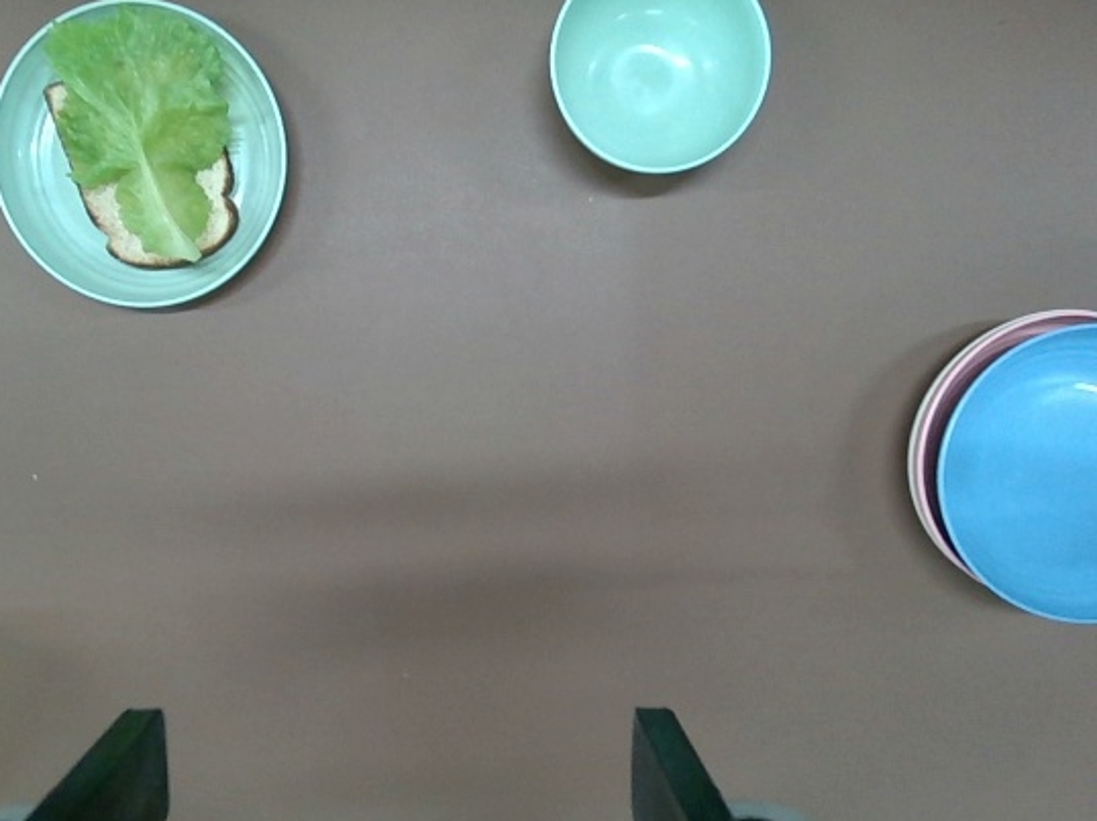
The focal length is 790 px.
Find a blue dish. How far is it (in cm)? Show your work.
Position in the image: (1018, 459)
Edge pixels: (1017, 347), (1017, 604)
Apparent size = 604 - 347 = 257 px
Real size ~ 17.6 cm
Distance from the camera = focal length * real size / apparent size = 790 * 17.6 / 257 = 54.1 cm
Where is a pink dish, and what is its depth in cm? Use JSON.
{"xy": [1000, 339], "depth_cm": 52.0}
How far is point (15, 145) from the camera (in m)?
0.529
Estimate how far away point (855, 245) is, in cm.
54.2
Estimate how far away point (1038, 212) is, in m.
0.536
